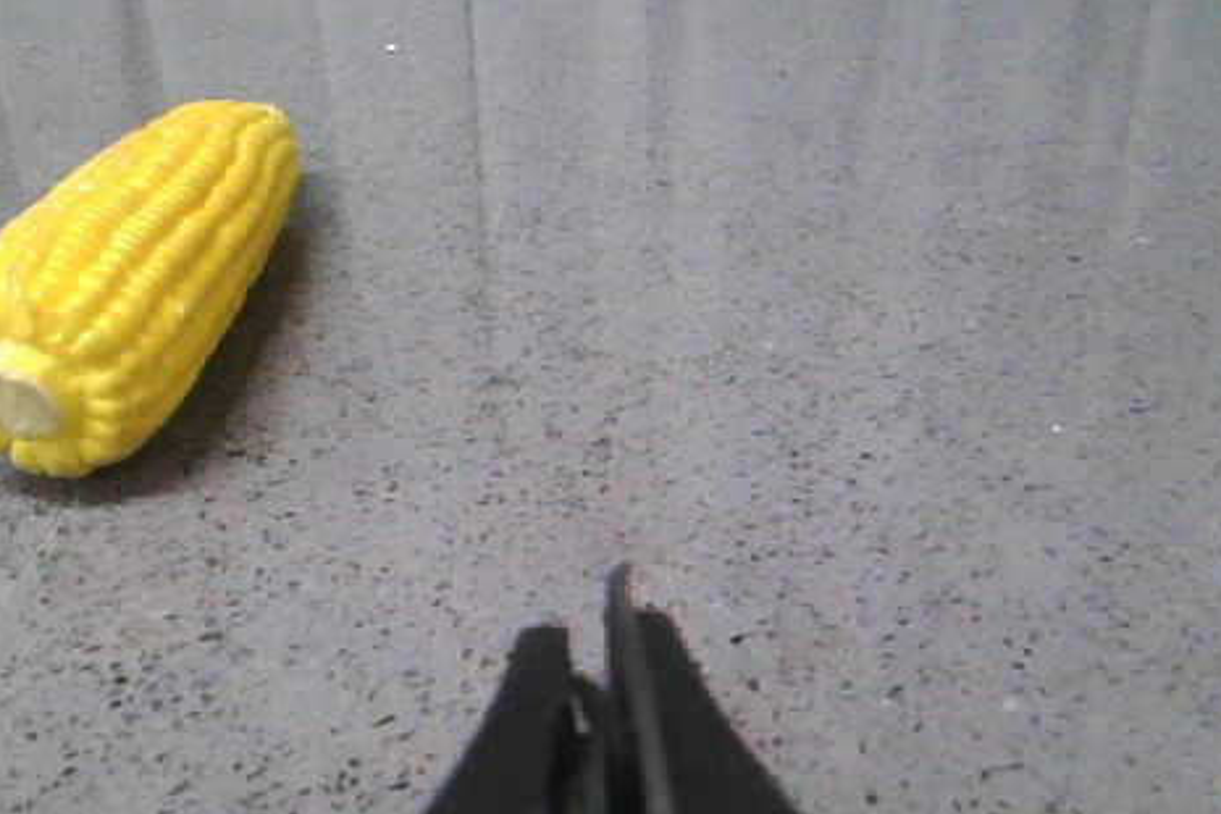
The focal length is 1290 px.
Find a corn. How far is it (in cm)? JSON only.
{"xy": [72, 332], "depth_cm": 25.3}
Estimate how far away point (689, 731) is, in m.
0.091
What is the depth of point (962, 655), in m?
0.228
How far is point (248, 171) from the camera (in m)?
0.338
